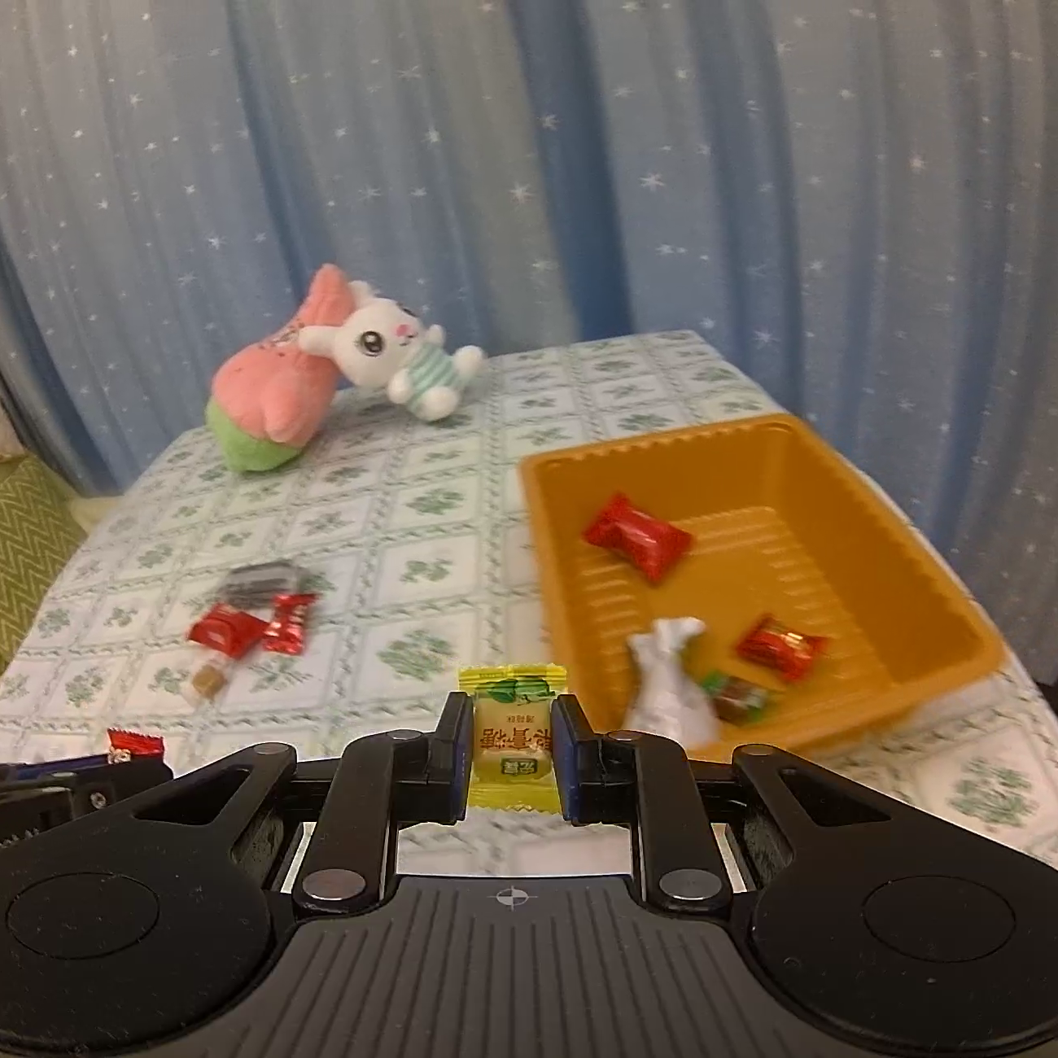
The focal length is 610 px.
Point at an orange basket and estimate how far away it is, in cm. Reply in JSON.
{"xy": [795, 538], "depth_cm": 40.3}
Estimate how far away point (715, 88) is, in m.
0.593
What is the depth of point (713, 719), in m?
0.273
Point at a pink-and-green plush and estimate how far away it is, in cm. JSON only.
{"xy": [270, 395], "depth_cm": 57.4}
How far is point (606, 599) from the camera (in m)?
0.394
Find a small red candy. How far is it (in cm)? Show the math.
Pixel: (641, 538)
Endpoints: (599, 512), (676, 562)
Size in the image = √((676 − 599)² + (562 − 512)²) = 92 px
Real size ≈ 6.3 cm
Depth = focal length × real size / size in the image = 610 × 6.3 / 92 = 41.8 cm
